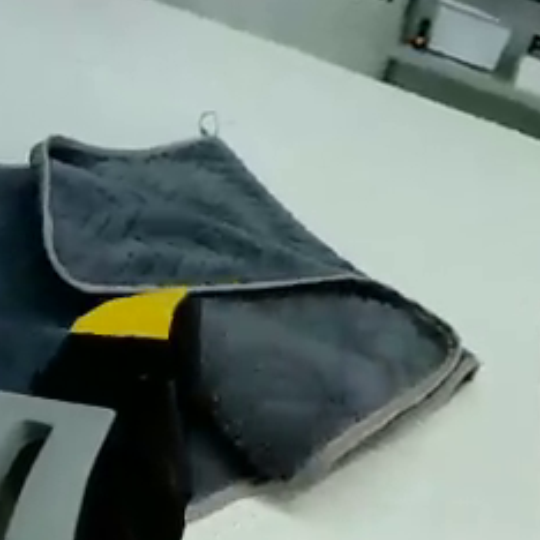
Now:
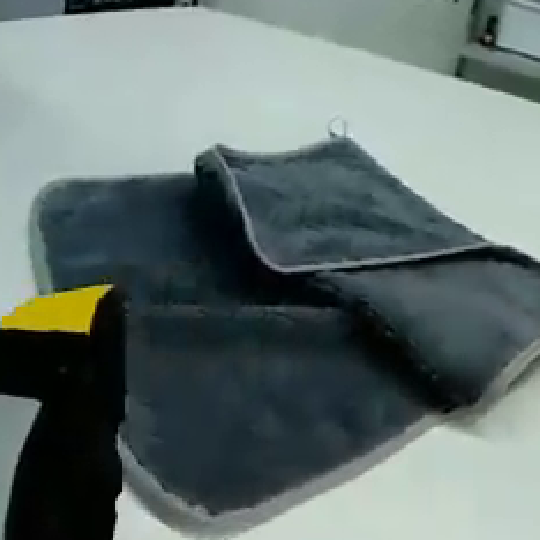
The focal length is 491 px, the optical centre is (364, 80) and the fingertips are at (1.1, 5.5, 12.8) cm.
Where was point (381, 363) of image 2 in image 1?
[187, 414]
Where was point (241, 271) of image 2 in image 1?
[53, 282]
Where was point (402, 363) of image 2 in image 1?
[206, 419]
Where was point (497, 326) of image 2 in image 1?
[333, 384]
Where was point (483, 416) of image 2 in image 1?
[305, 492]
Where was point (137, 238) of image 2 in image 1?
out of view
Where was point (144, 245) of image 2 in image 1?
out of view
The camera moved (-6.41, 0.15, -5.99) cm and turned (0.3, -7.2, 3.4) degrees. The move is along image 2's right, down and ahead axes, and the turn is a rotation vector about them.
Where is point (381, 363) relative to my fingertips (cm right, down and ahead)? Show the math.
Same point in image 1: (187, 414)
Lens distortion: too large to triangulate
Depth ≈ 26.2 cm
Right of the camera ≈ 1.0 cm
Down from the camera ≈ 17.2 cm
Offset = (right, down, depth) - fingertips = (1.0, 17.2, 26.2) - (1.1, 5.5, 12.8) = (-0.1, 11.7, 13.4) cm
Is that point where the fingertips would close? no
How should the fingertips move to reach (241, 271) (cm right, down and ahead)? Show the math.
Same point in image 1: (53, 282)
Lens distortion: too large to triangulate
Depth ≈ 31.8 cm
Right of the camera ≈ -8.7 cm
Down from the camera ≈ 13.4 cm
Offset = (right, down, depth) - fingertips = (-8.7, 13.4, 31.8) - (1.1, 5.5, 12.8) = (-9.8, 7.9, 19.0) cm
Is that point where the fingertips would close? no
